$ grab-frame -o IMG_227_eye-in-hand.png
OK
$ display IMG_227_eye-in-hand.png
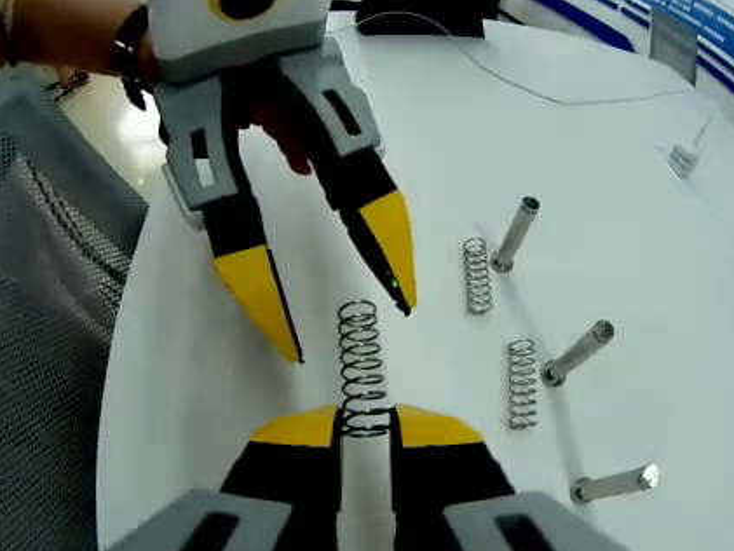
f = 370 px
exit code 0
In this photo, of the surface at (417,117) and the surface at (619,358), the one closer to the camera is the surface at (619,358).
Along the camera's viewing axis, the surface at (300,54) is 14.3 cm out.
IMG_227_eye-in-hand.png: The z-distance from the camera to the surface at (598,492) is 13.0 cm.
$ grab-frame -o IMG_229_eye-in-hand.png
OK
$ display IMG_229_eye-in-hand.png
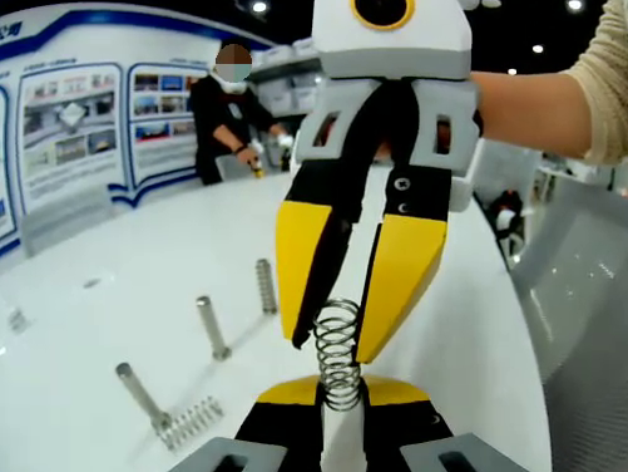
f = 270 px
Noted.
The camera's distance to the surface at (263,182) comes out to 113.7 cm.
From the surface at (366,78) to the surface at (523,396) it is 23.9 cm.
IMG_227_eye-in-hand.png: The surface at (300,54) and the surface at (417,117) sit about 22.5 cm from each other.
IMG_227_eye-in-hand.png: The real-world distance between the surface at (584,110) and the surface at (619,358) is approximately 35.8 cm.
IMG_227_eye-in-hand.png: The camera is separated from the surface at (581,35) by 221.6 cm.
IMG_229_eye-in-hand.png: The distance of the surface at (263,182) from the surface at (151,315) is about 93.5 cm.
